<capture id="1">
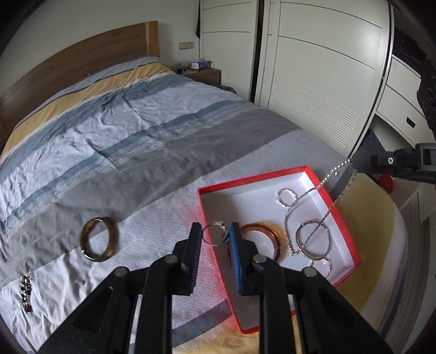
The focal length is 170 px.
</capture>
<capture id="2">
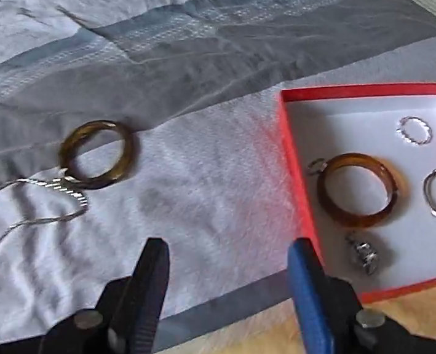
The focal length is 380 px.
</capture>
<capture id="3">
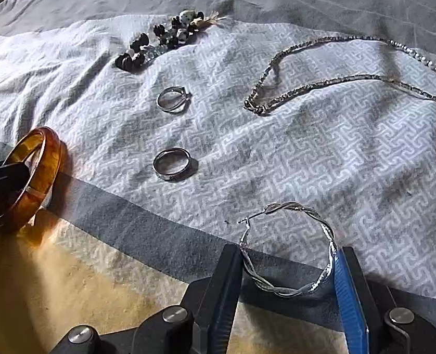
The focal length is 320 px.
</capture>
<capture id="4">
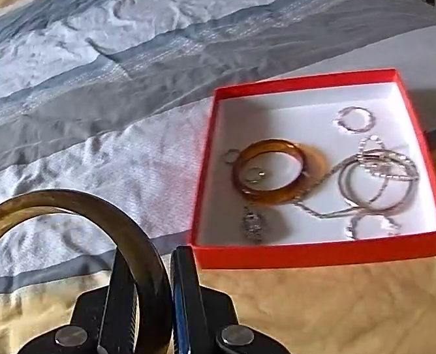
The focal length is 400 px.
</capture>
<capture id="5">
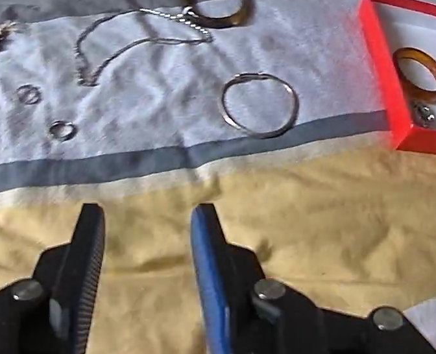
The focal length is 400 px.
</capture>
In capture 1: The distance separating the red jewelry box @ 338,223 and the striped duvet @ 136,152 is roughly 43.1 centimetres.
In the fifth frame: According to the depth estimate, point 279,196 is 30.5 centimetres from the camera.
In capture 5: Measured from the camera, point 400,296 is 27.4 centimetres away.
